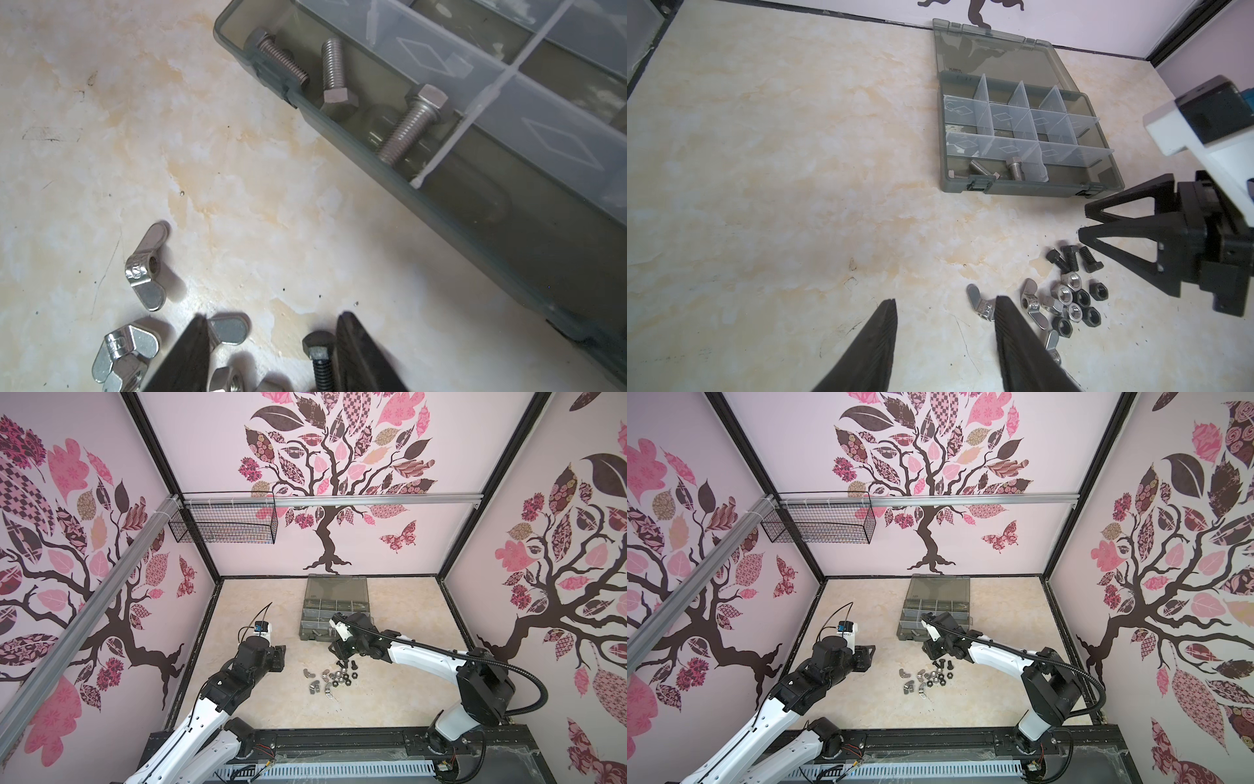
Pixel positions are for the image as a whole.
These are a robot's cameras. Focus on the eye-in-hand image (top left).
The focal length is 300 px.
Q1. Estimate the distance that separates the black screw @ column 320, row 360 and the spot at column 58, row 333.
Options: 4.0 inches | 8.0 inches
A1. 8.0 inches

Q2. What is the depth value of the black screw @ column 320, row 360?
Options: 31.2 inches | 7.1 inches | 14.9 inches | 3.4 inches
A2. 7.1 inches

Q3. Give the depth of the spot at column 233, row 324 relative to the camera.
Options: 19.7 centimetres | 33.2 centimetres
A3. 19.7 centimetres

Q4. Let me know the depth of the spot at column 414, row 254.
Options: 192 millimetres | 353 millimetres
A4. 192 millimetres

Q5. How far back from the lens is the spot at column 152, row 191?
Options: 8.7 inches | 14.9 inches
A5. 8.7 inches

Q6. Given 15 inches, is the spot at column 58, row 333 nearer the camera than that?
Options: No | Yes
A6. Yes

